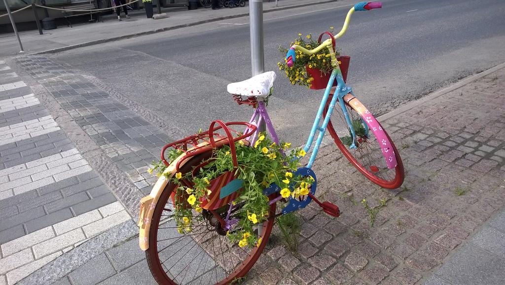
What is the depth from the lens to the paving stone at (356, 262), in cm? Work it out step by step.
Edge pixels: (347, 255), (364, 267)
Physical size across the view ≈ 14.6 cm
Apparent size = √((364 − 347)² + (267 − 255)²) = 21 px
Focal length ≈ 370 px
Distance from the camera = focal length × physical size ÷ apparent size = 370 × 14.6 ÷ 21 = 257.2 cm
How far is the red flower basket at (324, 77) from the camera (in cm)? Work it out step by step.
Edge pixels: (306, 71), (350, 57)
Physical size across the view ≈ 39.1 cm
Apparent size = √((350 − 306)² + (71 − 57)²) = 46 px
Distance from the camera = focal length × physical size ÷ apparent size = 370 × 39.1 ÷ 46 = 314.5 cm
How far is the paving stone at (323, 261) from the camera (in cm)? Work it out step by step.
Edge pixels: (307, 261), (336, 261)
Physical size across the view ≈ 20.2 cm
Apparent size = 336 − 307 = 29 px
Distance from the camera = focal length × physical size ÷ apparent size = 370 × 20.2 ÷ 29 = 257.7 cm
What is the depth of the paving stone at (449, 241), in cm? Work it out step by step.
Edge pixels: (438, 236), (457, 245)
Physical size across the view ≈ 16.2 cm
Apparent size = √((457 − 438)² + (245 − 236)²) = 21 px
Distance from the camera = focal length × physical size ÷ apparent size = 370 × 16.2 ÷ 21 = 285.4 cm
